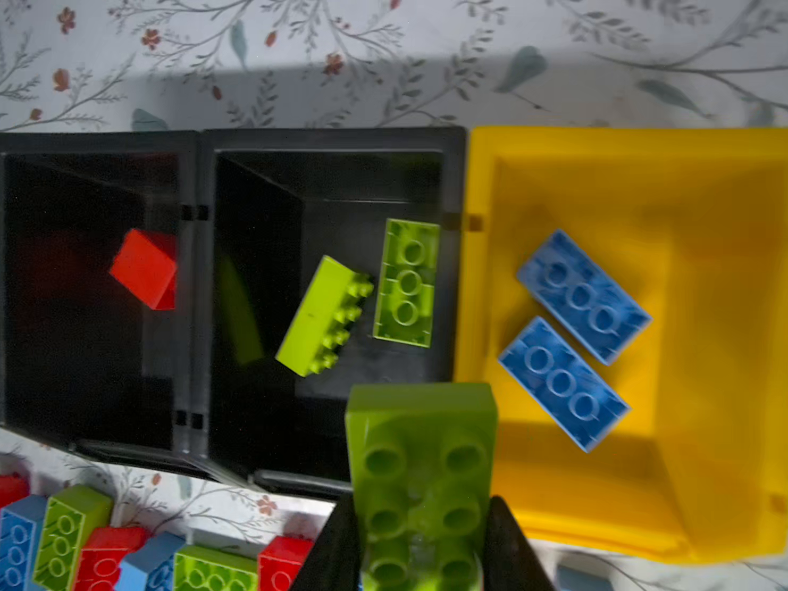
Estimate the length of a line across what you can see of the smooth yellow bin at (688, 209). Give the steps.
Real span ≈ 17.2 cm
Edges: (620, 551), (646, 130)
Apparent span = √((646 − 620)² + (551 − 130)²) = 422 px
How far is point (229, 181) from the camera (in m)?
0.166
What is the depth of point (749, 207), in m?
0.143
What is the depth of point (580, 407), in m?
0.189
